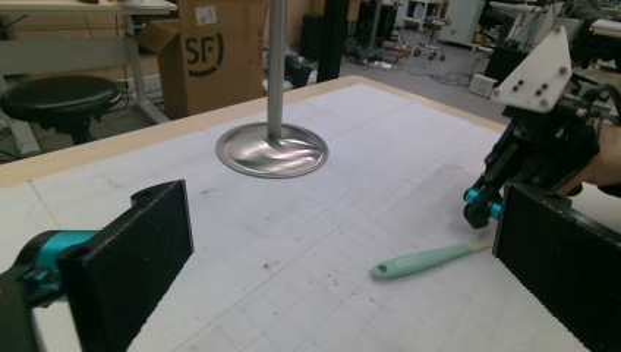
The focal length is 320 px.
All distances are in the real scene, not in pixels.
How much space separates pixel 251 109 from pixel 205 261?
1.115ft

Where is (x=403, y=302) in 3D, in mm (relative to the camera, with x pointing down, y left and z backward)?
(101, -74, -252)

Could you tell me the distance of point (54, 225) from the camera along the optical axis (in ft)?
0.919

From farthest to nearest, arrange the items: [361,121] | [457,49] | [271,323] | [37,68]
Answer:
[457,49], [37,68], [361,121], [271,323]

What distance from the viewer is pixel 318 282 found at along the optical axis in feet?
0.852

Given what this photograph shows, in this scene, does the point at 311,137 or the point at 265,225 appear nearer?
the point at 265,225

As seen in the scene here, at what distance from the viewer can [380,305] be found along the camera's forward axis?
0.247m

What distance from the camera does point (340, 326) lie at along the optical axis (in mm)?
230

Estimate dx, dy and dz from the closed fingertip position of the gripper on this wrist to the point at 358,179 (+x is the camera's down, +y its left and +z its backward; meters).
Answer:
(-0.003, -0.049, -0.281)

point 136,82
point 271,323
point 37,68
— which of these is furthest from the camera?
point 136,82

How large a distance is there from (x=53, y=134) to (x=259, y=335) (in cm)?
185.6

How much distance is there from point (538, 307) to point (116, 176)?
42.6 centimetres

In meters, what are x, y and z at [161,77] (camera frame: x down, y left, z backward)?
(-0.541, 0.813, -1.727)

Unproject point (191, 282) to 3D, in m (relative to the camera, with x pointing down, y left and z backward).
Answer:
(0.082, 0.093, -0.247)

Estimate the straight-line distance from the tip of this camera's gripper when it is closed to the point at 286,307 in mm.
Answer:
156

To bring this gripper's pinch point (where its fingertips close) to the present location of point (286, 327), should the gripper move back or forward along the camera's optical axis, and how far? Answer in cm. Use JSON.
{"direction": "forward", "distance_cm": 11.1}

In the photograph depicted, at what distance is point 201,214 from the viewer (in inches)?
12.30

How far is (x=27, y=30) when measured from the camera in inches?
63.46

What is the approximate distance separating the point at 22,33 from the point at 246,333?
2.149m

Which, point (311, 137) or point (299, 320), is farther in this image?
point (311, 137)

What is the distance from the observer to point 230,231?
0.976ft

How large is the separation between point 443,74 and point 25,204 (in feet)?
11.647

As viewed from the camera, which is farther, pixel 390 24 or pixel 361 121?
pixel 390 24

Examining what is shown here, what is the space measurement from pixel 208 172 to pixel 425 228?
0.823 feet

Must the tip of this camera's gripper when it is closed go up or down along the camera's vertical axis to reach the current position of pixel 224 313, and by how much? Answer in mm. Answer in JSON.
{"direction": "down", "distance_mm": 91}

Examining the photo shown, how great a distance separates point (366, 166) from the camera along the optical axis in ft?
1.393

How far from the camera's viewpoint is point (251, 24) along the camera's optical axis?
1.702 meters
